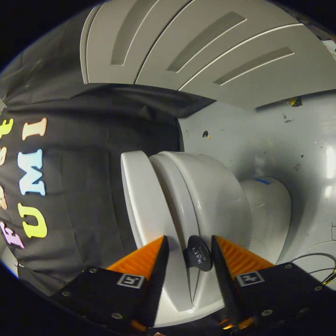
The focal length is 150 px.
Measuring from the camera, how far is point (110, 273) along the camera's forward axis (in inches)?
2.57

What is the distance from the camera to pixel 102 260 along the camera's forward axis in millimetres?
836

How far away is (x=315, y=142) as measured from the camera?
0.238 metres

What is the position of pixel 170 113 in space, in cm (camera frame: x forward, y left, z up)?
(99.8, -0.7, 43.0)

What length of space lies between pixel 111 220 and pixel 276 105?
43.09 inches

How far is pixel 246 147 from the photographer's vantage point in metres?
0.475

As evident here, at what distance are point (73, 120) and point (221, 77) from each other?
101.5 centimetres

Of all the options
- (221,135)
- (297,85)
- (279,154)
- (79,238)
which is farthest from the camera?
(79,238)

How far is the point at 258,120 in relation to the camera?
41.4 centimetres

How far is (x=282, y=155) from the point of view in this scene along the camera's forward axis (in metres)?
0.340

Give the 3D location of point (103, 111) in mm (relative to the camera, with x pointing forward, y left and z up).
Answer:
(927, 456, 445)

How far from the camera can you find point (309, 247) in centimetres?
21.6

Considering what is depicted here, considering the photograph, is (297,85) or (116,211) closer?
(297,85)

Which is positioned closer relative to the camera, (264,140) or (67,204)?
(264,140)

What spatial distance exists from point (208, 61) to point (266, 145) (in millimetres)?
337

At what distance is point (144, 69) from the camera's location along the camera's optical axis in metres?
0.225

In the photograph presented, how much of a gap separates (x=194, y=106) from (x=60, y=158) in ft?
3.083
